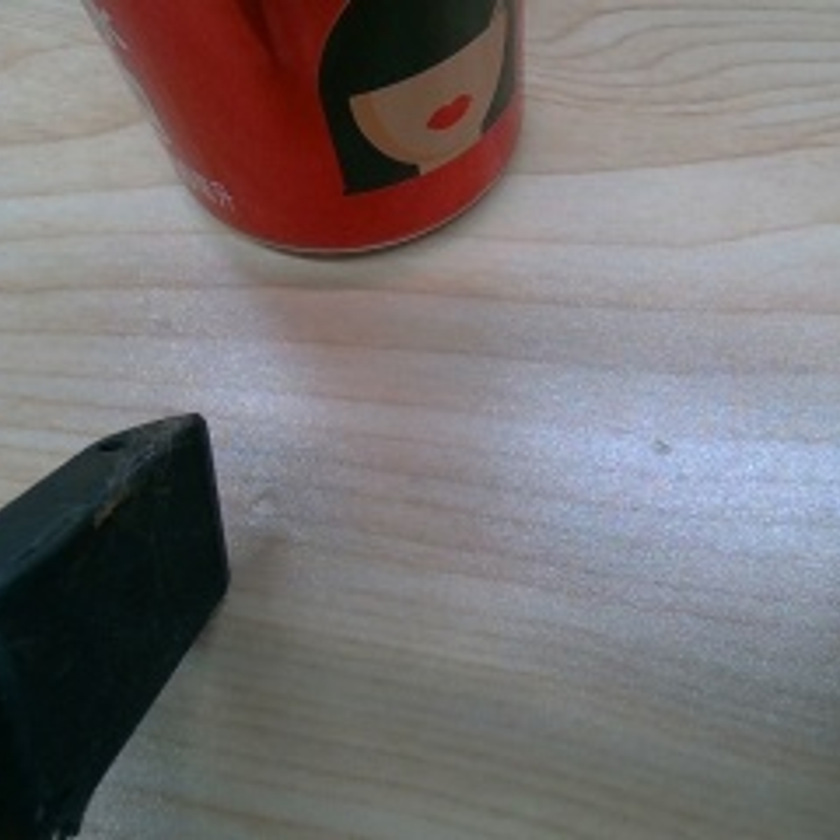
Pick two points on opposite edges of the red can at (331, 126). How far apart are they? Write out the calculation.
Real size ~ 4.9 cm
Opposite edges: (155, 126), (516, 126)
Size in pixels = 516 - 155 = 361 px
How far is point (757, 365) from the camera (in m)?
0.110
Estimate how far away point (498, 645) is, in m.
0.094
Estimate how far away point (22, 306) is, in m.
0.114
